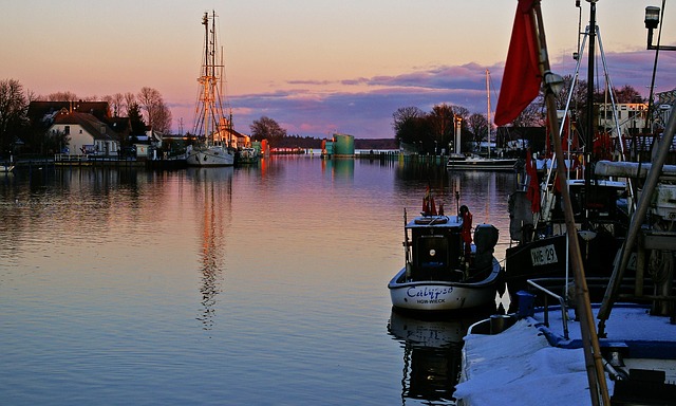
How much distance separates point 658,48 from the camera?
12.9m

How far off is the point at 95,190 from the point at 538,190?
191 ft

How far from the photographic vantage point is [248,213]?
5906 centimetres

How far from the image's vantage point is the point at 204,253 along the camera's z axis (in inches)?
1538

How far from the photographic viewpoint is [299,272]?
1324 inches

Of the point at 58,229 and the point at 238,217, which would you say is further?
the point at 238,217

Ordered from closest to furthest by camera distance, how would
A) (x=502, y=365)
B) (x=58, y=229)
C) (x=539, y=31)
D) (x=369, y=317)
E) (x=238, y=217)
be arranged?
1. (x=539, y=31)
2. (x=502, y=365)
3. (x=369, y=317)
4. (x=58, y=229)
5. (x=238, y=217)

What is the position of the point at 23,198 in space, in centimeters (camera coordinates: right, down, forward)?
(-2289, -35, 6800)

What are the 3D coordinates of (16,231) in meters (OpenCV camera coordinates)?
(-15.83, 1.38, 45.94)

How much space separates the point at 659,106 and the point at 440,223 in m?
6.90

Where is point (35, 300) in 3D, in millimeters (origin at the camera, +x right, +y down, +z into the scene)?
(-8886, 2869, 27406)

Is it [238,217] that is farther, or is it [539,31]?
[238,217]

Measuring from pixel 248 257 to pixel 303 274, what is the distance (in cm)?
510

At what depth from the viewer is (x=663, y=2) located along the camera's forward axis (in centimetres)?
1259

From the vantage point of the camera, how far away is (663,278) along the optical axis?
575 inches

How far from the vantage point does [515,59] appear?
952 centimetres

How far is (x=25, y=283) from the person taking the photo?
3019 centimetres

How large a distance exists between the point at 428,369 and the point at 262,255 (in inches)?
710

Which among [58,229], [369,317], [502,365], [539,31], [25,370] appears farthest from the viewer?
[58,229]

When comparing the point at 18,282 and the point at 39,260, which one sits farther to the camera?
the point at 39,260

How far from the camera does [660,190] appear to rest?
14.0 m

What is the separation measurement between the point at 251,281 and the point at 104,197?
4296cm

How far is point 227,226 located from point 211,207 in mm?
12759
